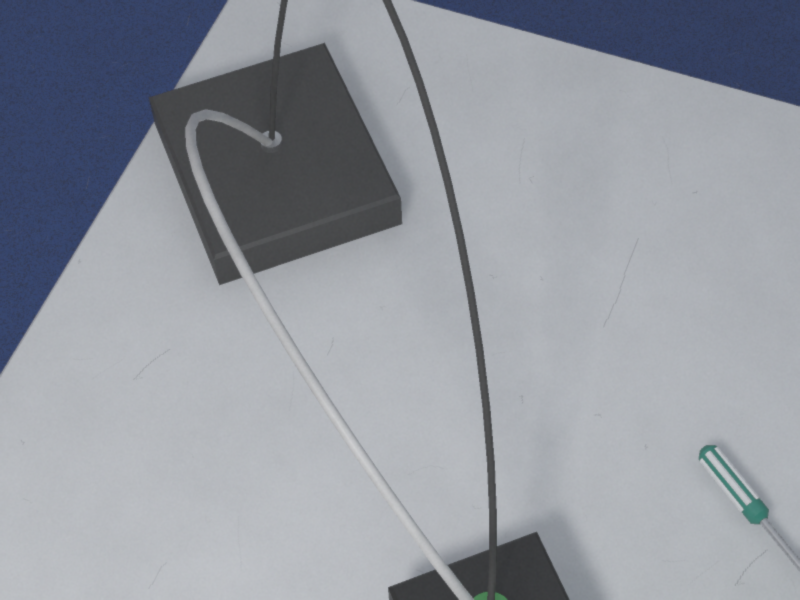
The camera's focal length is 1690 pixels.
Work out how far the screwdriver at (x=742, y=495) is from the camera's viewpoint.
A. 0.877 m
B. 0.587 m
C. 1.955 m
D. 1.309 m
A.
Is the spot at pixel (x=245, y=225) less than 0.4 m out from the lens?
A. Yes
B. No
B.
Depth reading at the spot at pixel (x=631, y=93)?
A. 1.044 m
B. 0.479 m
A.
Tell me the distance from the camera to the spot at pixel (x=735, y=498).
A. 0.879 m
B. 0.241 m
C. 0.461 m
A.
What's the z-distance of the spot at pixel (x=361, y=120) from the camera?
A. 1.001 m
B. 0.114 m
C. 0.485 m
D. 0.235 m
A.
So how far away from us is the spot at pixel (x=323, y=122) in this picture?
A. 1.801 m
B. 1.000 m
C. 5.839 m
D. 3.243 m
B.
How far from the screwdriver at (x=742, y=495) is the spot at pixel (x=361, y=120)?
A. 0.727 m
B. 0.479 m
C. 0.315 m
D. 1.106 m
C.
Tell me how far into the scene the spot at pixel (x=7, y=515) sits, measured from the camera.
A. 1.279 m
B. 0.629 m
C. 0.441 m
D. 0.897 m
D.
